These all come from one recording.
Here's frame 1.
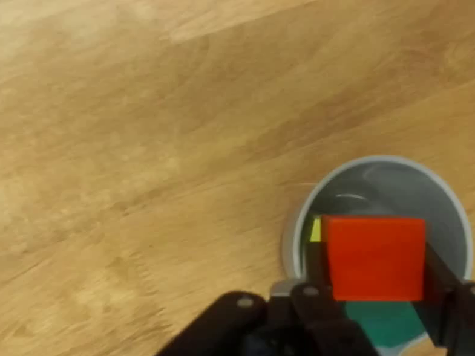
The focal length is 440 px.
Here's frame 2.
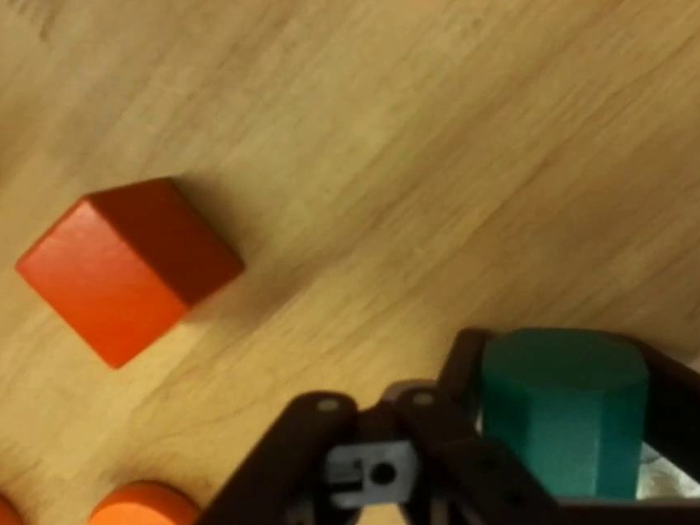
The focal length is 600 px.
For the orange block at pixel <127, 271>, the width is 0.041 meters.
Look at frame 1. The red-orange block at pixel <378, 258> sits 0.156 meters from the camera.
